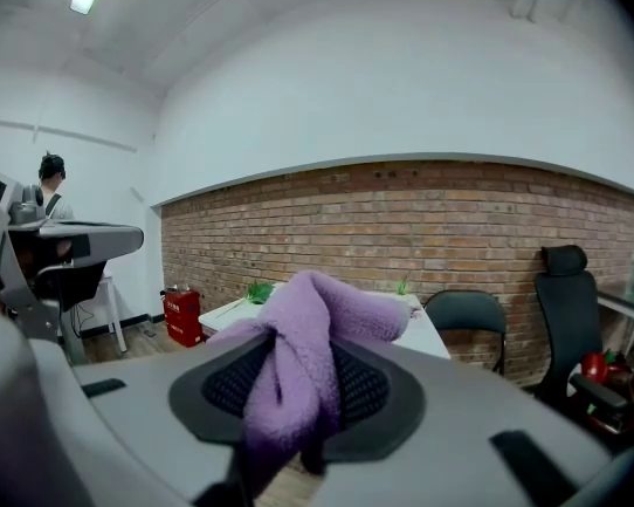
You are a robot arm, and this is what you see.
Input: does the camera sit more than 0.2 m from the cloth seen at (304, 351)
Return a boolean.
Output: False
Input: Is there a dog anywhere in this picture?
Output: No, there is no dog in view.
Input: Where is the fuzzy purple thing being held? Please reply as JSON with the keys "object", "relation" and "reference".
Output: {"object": "fuzzy purple cloth", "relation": "in", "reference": "gripper"}
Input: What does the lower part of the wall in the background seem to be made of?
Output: It seems to be made of reddish-brown bricks.
